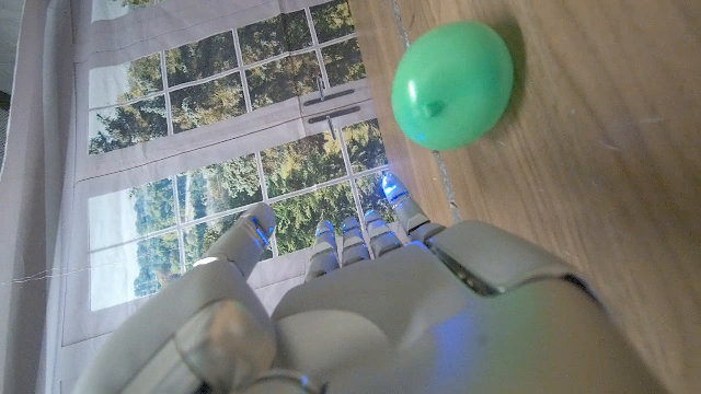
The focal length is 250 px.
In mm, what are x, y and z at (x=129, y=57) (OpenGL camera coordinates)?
(-567, 352, -645)

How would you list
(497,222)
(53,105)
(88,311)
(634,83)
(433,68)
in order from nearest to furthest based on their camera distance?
(634,83)
(433,68)
(497,222)
(88,311)
(53,105)

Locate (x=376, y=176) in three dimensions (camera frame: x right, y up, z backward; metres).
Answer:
(0.070, 0.054, -0.553)

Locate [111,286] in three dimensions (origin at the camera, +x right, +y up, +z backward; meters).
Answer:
(-0.491, -0.161, -0.515)

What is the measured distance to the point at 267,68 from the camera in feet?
2.018

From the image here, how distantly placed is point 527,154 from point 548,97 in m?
0.033

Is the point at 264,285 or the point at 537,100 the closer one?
the point at 537,100

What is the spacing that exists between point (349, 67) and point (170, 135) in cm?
46.1

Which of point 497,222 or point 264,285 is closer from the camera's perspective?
point 497,222

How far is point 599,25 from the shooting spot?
0.102m

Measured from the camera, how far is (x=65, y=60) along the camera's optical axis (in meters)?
0.647

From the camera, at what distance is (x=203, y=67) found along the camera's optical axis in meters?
0.627

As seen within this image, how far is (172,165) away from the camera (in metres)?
0.572

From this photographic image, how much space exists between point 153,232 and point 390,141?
1.776 ft

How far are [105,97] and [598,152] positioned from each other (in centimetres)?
90.9

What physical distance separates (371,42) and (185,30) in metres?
0.526

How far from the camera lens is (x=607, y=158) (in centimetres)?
10.9

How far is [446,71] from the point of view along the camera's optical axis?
136mm

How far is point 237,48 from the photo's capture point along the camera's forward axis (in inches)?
24.87

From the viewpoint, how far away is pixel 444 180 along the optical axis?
28.1cm

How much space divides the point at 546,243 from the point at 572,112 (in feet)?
0.241

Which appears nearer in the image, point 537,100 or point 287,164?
point 537,100

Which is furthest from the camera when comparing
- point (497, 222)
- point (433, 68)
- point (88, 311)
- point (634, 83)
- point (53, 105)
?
point (53, 105)
